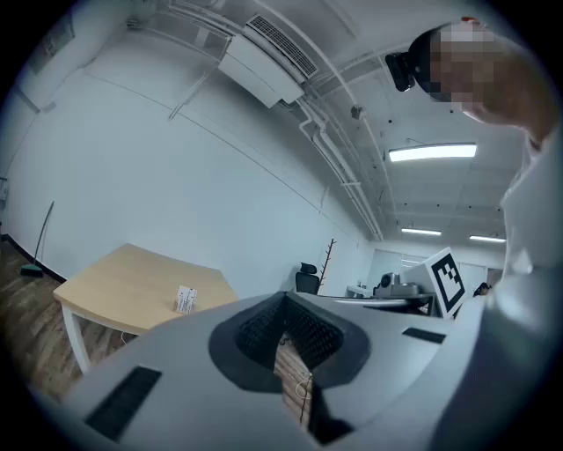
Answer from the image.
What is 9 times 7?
63
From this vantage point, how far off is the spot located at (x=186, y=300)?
0.50 metres
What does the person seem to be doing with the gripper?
Perhaps moving it towards the table; the task isn't clear
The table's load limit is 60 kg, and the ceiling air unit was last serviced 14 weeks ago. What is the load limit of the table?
The table's load limit is 60 kg.
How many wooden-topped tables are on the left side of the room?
One
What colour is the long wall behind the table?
White
